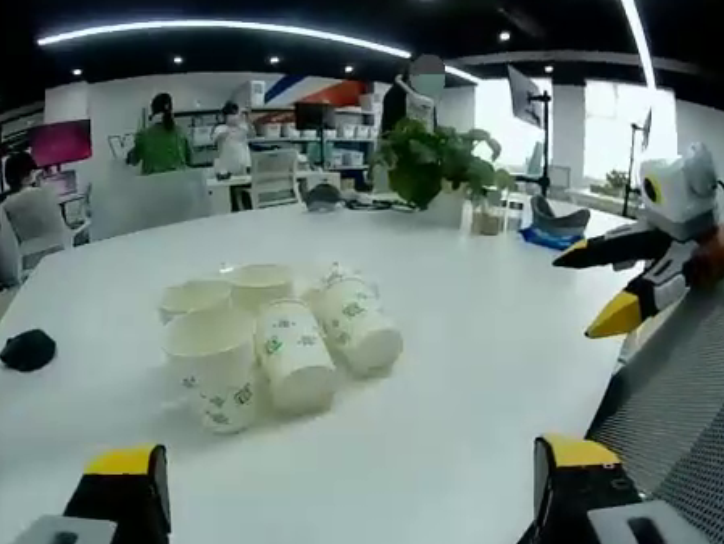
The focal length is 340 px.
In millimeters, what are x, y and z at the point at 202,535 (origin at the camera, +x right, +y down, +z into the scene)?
(-98, 162, 148)

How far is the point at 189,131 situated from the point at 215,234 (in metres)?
4.389

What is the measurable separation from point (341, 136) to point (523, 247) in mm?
5441

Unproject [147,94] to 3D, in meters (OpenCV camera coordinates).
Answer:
(-2.983, -2.552, 3.651)

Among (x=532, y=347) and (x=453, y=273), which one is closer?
(x=532, y=347)

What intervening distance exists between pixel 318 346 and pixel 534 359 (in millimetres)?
237

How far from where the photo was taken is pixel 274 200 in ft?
10.100

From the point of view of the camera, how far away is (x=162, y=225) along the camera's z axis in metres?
0.997

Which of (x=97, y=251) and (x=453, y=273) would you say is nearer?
(x=453, y=273)

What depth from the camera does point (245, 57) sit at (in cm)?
441.3

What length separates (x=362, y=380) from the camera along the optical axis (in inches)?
12.27

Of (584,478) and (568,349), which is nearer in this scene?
(584,478)

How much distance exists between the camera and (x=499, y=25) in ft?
11.447

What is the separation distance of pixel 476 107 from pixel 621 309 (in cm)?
647.0

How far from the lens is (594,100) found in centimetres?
407.2

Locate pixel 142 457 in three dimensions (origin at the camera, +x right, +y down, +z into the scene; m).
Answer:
(-0.065, 0.054, 0.075)

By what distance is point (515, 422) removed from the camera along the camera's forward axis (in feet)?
0.816

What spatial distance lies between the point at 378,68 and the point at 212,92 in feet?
10.123

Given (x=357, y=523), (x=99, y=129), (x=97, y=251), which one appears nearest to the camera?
(x=357, y=523)

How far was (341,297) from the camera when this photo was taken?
33.5cm

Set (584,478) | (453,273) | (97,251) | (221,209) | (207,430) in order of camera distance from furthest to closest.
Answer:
1. (221,209)
2. (97,251)
3. (453,273)
4. (207,430)
5. (584,478)

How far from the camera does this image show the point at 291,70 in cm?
515.0

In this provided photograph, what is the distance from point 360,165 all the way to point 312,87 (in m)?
1.746
